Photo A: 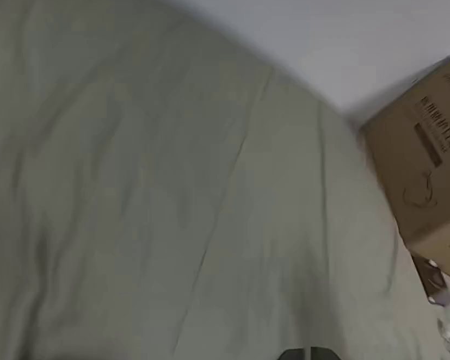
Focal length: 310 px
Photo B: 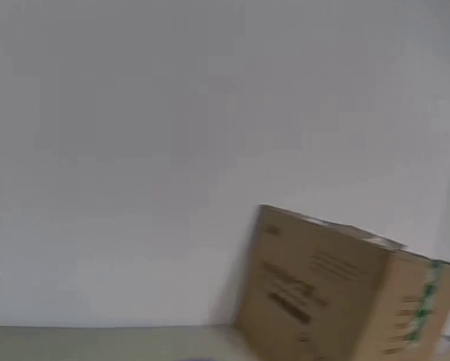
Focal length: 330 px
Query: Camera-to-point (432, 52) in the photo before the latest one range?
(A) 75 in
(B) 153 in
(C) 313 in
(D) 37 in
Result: D
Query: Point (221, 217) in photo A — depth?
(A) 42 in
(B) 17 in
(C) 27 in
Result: B
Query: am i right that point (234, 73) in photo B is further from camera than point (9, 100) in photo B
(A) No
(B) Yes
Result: B
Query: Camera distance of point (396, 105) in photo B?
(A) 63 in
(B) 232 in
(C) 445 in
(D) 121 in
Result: A
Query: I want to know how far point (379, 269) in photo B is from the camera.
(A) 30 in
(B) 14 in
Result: A
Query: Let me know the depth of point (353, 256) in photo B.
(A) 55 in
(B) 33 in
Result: B
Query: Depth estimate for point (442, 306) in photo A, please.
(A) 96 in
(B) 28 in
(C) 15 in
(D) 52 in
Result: B
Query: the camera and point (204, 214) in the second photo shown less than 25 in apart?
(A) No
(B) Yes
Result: A
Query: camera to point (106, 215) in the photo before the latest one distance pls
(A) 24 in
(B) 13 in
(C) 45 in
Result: B
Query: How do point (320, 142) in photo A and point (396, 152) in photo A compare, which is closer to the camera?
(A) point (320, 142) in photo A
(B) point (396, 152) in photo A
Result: A
